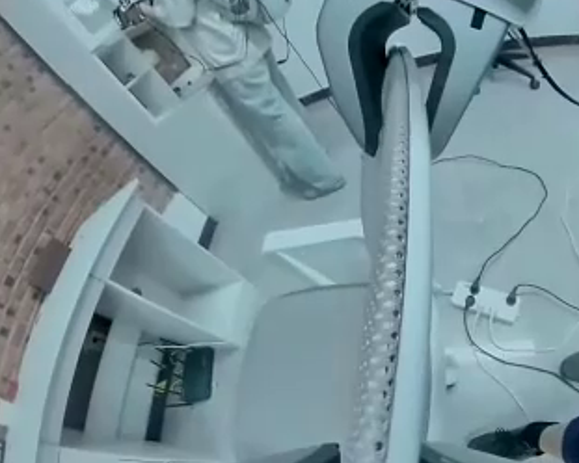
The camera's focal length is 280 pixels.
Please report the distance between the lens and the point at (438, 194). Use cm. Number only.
112.4

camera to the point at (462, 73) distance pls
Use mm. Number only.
136

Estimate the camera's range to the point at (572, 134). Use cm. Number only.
93.8

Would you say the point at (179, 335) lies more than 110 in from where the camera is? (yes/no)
No.

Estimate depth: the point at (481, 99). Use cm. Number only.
140.0

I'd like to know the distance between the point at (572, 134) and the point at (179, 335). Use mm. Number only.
2063

